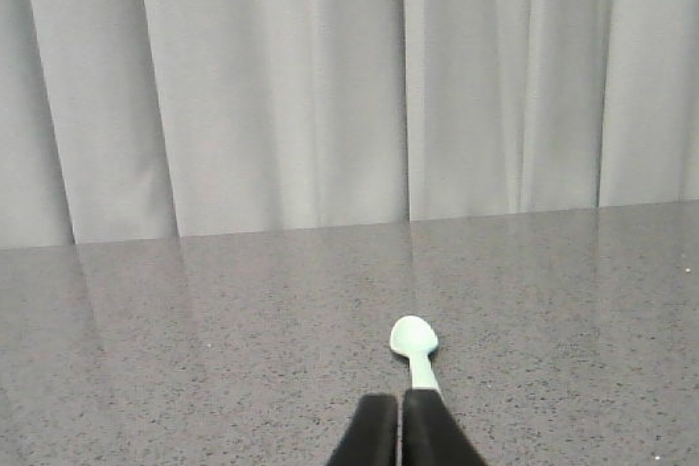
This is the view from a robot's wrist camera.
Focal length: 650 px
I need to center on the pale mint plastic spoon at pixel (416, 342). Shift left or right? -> Right
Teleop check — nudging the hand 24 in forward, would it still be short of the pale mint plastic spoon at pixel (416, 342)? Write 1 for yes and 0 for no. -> 0
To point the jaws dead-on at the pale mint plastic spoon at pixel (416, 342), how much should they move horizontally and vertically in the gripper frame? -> 0.7 in to the right; 5.2 in down
